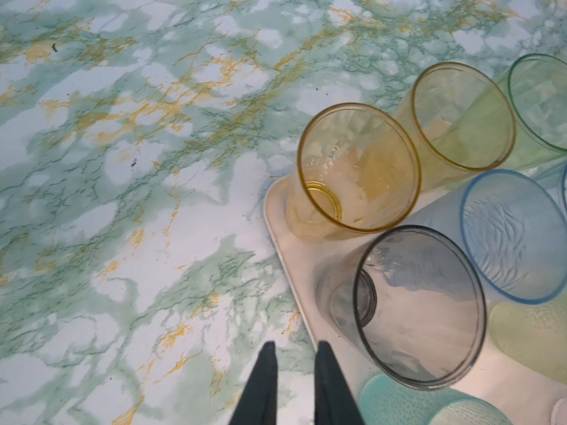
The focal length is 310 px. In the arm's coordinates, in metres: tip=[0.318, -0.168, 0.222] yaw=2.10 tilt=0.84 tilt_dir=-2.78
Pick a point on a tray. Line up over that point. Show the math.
Tray: pixel (304, 269)
Spot straight below the gripper: (249, 325)
Error right in the image ≈ 0.053 m
Error up in the image ≈ 0.049 m
Image right, in the arm's axes = (cos(yaw), sin(yaw)) = (cos(2.10), sin(2.10)) = (-0.505, 0.863)
Image up, in the arm's axes = (-sin(yaw), cos(yaw)) = (-0.863, -0.505)
Move = error right × image right + error up × image up = 0.053 × (-0.505, 0.863) + 0.049 × (-0.863, -0.505) = (-0.069, 0.021) m
Goal = tip + move = (0.318, -0.168) + (-0.069, 0.021) = (0.249, -0.147) m
Length of the move = √((-0.069)² + 0.021²) = 0.072 m
Lined up already (within 0.02 m)? 0.072 ≥ 0.02, so no
